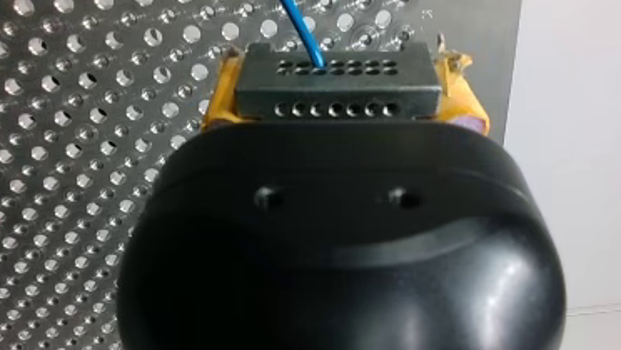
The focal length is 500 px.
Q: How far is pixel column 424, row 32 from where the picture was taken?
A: 0.265m
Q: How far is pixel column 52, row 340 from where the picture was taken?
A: 0.328m
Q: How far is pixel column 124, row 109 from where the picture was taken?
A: 0.274m
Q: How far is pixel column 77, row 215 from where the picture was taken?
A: 0.296m
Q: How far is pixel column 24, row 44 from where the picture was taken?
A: 0.260m
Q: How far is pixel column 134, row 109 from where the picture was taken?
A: 0.278m
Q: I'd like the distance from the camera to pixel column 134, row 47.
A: 0.263m
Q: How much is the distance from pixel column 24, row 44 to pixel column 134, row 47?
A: 0.055m
